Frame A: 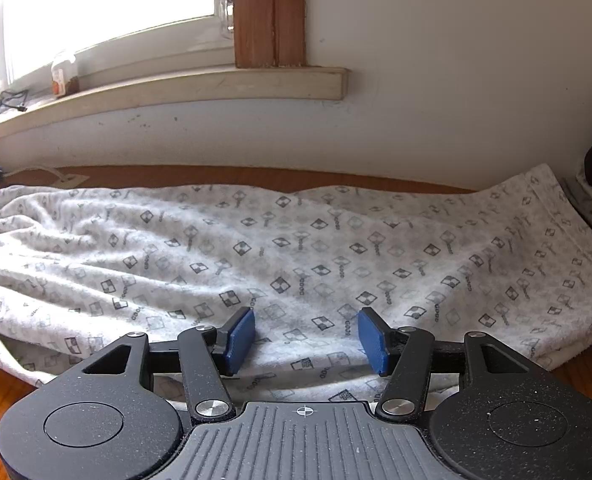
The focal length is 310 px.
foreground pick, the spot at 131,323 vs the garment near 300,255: the spot at 131,323
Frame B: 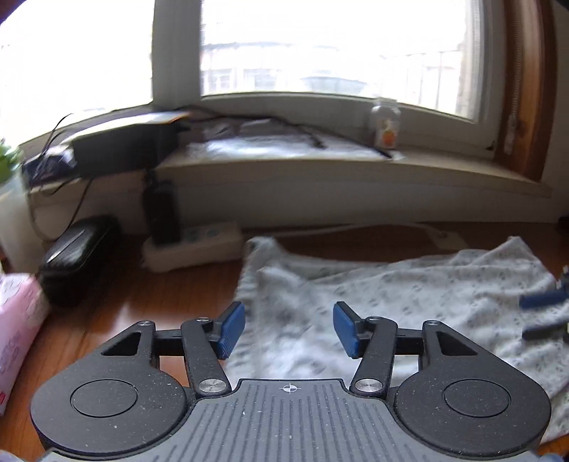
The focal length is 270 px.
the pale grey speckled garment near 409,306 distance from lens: 24.8 cm
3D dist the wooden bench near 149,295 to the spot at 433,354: 29.0 cm
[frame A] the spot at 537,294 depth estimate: 16.3 cm
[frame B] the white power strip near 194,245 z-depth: 30.9 cm
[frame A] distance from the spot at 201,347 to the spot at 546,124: 38.5 cm
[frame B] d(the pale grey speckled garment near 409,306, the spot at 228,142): 30.1 cm
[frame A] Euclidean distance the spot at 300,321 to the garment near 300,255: 6.4 cm
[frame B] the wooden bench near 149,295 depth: 26.9 cm
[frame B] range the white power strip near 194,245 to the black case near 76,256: 15.0 cm
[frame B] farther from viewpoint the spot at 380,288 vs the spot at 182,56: the spot at 182,56
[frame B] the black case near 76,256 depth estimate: 23.0 cm
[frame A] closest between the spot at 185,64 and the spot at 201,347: the spot at 201,347
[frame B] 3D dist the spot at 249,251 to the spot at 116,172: 20.9 cm
